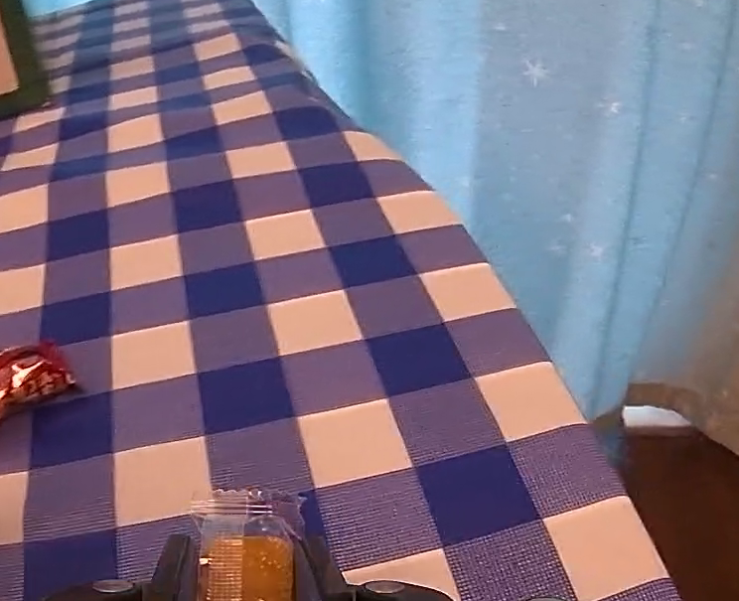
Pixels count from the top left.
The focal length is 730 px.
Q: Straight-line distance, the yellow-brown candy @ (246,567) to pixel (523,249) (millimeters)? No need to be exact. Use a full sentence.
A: Pixel (523,249) lies at a distance from the yellow-brown candy @ (246,567) of about 763 mm.
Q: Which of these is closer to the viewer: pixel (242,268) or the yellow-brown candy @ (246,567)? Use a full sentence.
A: Of the two, pixel (242,268) and the yellow-brown candy @ (246,567), the one nearest the camera is the yellow-brown candy @ (246,567).
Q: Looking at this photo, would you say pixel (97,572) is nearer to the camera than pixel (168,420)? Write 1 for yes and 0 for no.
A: 1
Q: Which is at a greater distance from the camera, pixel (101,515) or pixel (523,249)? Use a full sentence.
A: Of pixel (101,515) and pixel (523,249), the one farther from the camera is pixel (523,249).
